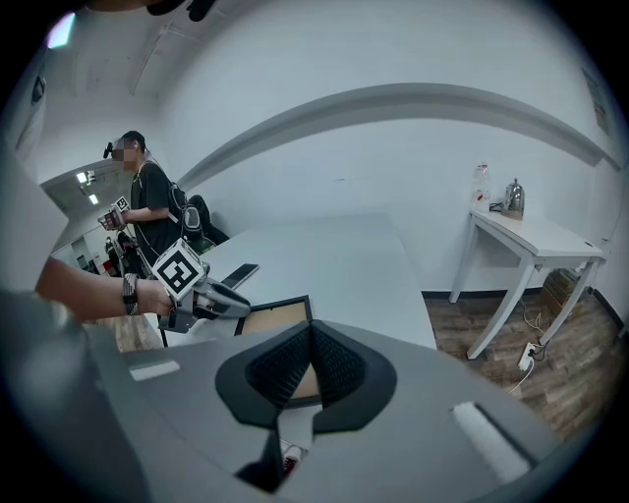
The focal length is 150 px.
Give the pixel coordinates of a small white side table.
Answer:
(531, 236)

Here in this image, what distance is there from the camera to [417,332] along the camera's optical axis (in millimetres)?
206

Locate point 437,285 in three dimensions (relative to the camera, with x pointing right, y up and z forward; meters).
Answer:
(0.991, -0.297, 1.010)

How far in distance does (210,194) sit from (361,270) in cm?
190.1

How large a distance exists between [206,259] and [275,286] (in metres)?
0.587

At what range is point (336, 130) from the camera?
81.4cm

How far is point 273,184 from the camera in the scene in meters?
1.155

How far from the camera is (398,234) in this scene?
38.08 inches

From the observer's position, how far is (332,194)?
1.023 metres

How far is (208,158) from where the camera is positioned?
1.117m

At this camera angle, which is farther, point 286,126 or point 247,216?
point 247,216

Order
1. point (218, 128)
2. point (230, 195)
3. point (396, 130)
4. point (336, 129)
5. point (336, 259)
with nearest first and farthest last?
point (336, 259), point (396, 130), point (336, 129), point (218, 128), point (230, 195)

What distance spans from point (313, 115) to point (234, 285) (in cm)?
108.8

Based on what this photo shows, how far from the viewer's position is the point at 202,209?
128.4 cm

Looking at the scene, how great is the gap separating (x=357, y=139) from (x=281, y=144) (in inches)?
22.11

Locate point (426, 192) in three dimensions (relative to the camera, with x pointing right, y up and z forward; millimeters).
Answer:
(688, 361, 784)

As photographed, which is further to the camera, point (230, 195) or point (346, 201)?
point (230, 195)

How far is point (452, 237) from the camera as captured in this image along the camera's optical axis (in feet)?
2.704
